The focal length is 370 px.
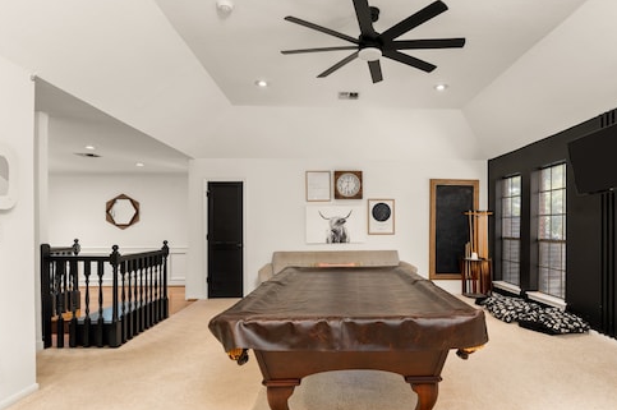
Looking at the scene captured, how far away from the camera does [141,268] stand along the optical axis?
15.0 feet

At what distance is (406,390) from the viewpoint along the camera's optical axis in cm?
252

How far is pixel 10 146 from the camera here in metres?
2.77

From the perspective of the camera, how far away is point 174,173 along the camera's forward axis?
839cm

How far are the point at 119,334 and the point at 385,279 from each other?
9.16ft

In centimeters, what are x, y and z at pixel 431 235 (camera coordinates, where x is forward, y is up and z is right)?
(621, -54, 214)

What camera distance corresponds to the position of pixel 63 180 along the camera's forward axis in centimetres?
867

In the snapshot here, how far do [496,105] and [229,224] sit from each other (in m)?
4.46

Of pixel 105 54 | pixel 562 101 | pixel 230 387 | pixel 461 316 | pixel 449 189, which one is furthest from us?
pixel 449 189

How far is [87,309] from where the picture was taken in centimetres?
401

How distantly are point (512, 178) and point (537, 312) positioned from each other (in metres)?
2.40

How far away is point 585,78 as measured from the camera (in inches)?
138

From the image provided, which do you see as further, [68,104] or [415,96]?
[415,96]

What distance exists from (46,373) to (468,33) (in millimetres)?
4699

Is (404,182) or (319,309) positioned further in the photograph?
(404,182)

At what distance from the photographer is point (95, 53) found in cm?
324

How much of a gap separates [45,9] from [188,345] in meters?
2.97

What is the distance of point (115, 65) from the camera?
11.5 feet

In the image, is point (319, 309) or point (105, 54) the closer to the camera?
point (319, 309)

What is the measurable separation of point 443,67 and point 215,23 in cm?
245

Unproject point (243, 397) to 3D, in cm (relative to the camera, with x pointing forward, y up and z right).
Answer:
(258, -135, -44)

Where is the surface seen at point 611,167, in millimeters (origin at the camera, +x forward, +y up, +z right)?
(3170, 344, 2799)

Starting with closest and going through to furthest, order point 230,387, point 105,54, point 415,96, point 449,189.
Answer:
point 230,387 < point 105,54 < point 415,96 < point 449,189
